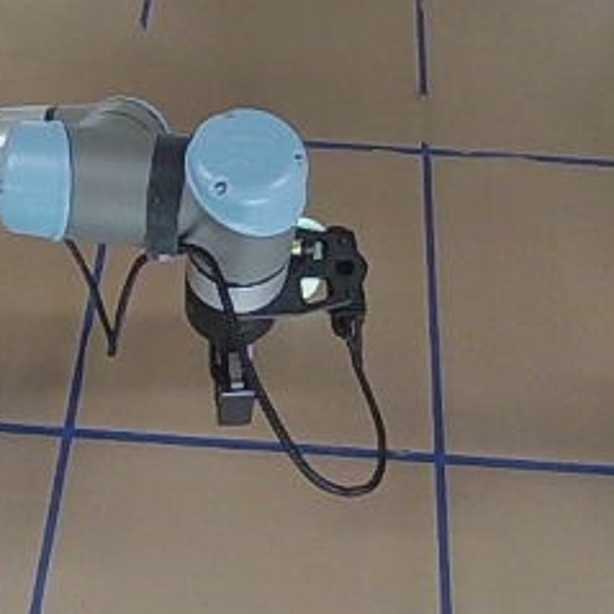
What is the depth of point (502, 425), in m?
1.031
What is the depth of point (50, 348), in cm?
108.1
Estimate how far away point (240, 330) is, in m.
0.702
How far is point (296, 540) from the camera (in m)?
0.960
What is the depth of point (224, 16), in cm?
138.1
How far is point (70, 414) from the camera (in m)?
1.035
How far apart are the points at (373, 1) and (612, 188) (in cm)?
43.3
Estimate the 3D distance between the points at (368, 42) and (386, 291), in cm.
39.6
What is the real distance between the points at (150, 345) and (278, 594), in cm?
29.9
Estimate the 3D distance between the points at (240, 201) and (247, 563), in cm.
53.8
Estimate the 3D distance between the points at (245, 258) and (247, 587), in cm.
47.9
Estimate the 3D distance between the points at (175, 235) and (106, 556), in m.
0.509
